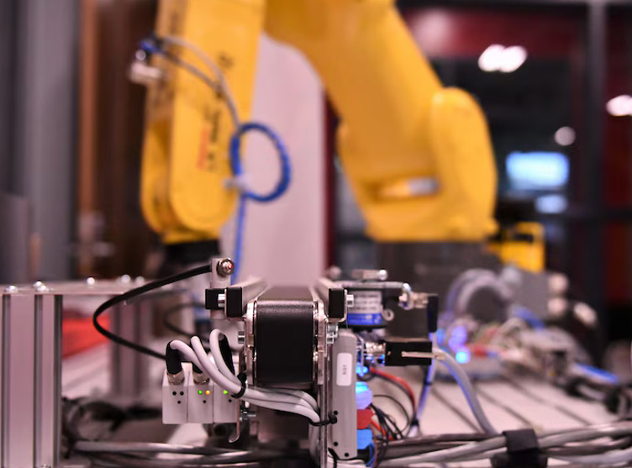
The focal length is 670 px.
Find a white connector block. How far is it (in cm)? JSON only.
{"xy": [197, 402], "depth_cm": 46.6}
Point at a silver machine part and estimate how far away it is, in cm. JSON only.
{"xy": [344, 396], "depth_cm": 45.3}
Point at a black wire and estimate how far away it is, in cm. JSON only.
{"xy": [134, 295], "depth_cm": 51.8}
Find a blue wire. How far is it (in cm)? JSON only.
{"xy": [252, 194], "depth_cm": 77.5}
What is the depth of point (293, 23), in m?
0.884
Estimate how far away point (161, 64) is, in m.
0.751
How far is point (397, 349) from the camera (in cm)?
48.7
